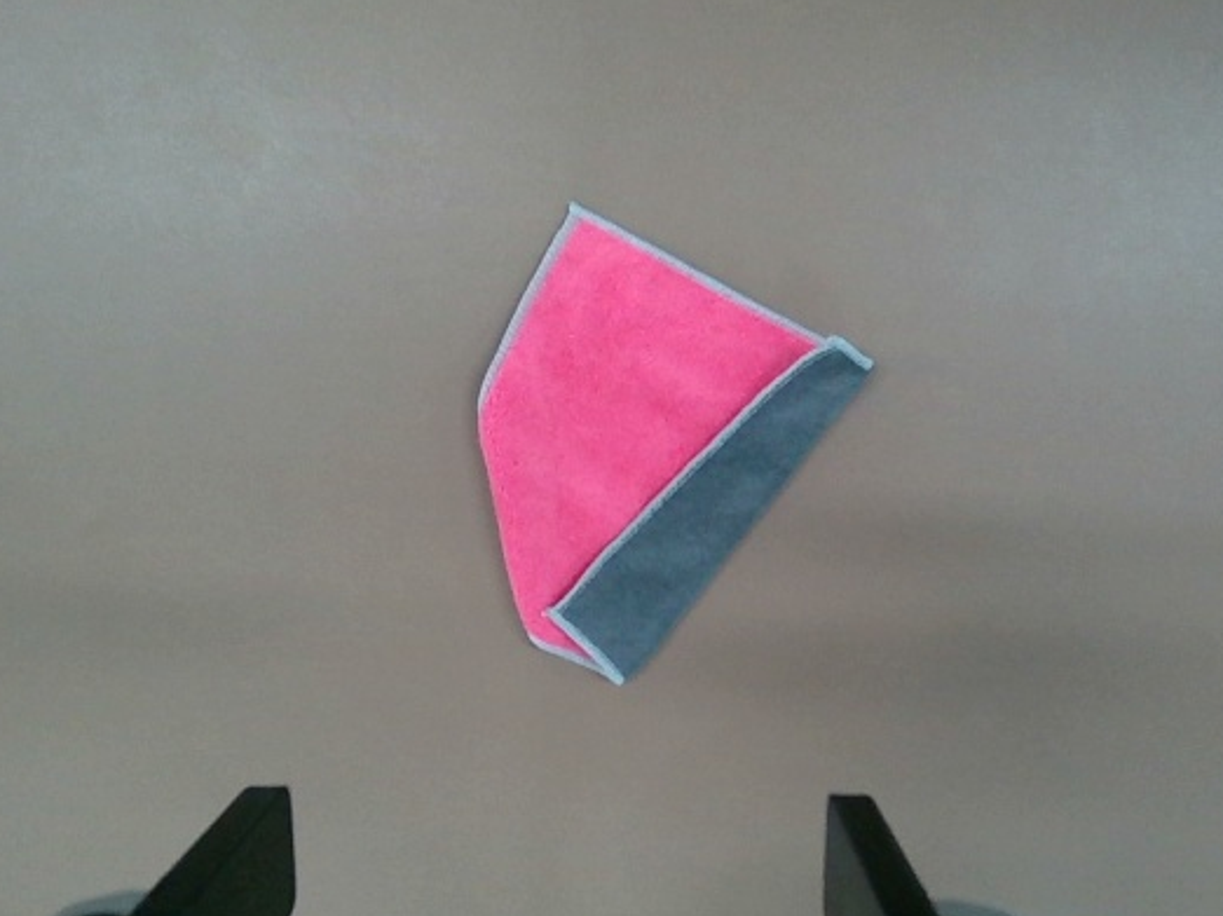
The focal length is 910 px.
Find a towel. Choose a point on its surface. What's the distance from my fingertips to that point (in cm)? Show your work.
Where the fingertips would meet: pixel (566, 811), depth ≈ 16.4 cm
Towel: pixel (654, 406), depth ≈ 53.6 cm
Forward = object depth − fingertip depth = 53.6 − 16.4 = 37.2 cm
Right of the fingertips ≈ 2.7 cm
Down from the fingertips ≈ -10.4 cm
Total distance = √(forward² + right² + down²) = √(37.2² + 2.7² + (-10.4)²) = 38.7 cm
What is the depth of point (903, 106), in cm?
50.7
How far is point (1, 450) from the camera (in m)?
0.532
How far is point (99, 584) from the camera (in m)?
0.549
